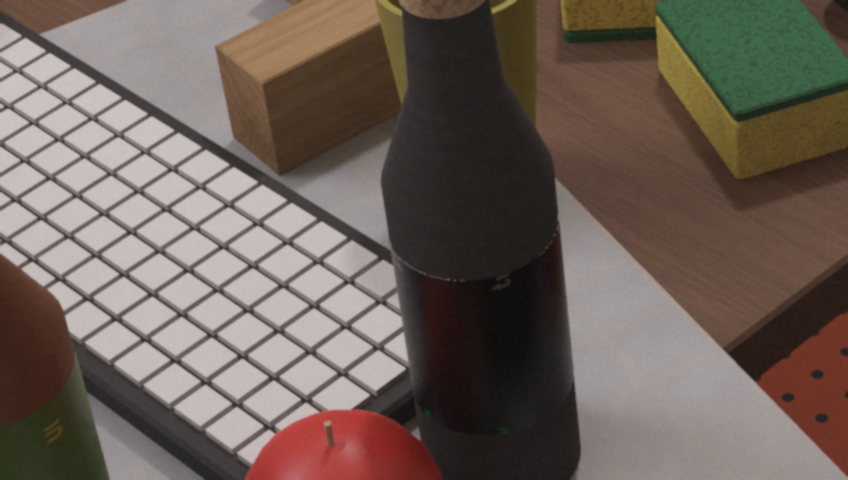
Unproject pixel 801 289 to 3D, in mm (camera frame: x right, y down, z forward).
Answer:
(151, 20, 996)

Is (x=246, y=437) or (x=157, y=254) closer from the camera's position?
(x=246, y=437)

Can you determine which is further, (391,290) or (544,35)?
(544,35)

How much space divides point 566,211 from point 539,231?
7.94 inches

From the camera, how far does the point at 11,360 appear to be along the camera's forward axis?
832 millimetres

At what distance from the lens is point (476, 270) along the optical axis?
0.84 m

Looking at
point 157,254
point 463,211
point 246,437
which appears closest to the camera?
point 463,211

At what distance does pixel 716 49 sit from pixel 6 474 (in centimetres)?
37.4

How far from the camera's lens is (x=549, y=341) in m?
0.88

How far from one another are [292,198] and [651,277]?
0.517ft

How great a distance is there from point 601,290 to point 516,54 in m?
0.10

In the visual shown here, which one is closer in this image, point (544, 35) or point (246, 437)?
point (246, 437)

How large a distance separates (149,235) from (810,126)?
28.1 centimetres

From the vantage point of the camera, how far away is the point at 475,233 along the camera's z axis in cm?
83.3

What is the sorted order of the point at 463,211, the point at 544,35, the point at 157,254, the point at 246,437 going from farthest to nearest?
the point at 544,35 → the point at 157,254 → the point at 246,437 → the point at 463,211

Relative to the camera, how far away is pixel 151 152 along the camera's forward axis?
1083 mm

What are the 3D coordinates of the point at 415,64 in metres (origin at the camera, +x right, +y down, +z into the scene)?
(-0.003, -0.057, 0.813)

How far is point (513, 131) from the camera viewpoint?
829 mm

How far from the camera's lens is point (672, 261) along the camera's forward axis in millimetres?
1017

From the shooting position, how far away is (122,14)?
3.921ft

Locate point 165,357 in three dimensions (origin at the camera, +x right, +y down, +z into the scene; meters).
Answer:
(-0.102, 0.046, 0.980)

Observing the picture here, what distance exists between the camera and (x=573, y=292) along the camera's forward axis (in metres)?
1.01

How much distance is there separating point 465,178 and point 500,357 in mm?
78
